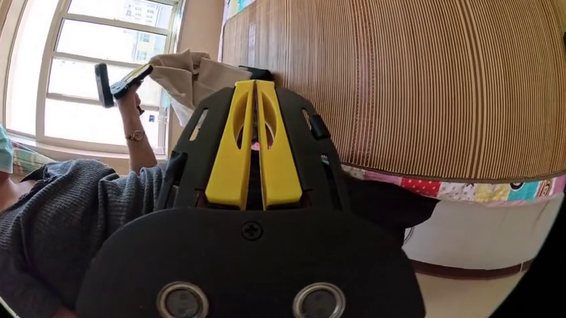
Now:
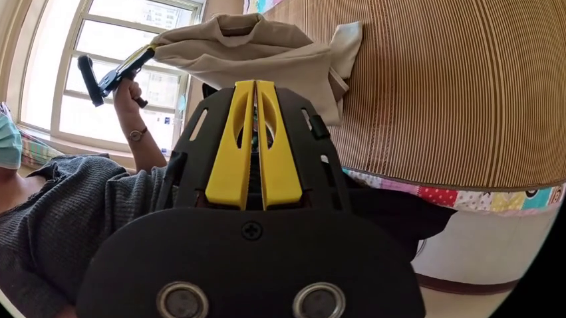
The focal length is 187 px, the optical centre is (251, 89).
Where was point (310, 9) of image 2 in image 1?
[291, 3]
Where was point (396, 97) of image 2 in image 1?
[376, 91]
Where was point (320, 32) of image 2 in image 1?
[300, 26]
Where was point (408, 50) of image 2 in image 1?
[388, 44]
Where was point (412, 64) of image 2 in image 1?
[393, 58]
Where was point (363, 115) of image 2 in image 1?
[345, 109]
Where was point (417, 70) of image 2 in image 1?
[397, 65]
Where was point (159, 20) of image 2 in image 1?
[139, 15]
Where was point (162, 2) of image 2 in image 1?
out of view
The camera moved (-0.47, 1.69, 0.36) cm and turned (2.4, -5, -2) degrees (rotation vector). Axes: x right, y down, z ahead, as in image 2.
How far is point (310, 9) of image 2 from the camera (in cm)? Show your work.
Same point in image 1: (291, 3)
Lens distortion: too large to triangulate
Estimated depth ≈ 89.7 cm
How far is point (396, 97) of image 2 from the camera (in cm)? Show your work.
Same point in image 1: (376, 91)
Lens distortion: too large to triangulate
Estimated depth ≈ 47.7 cm
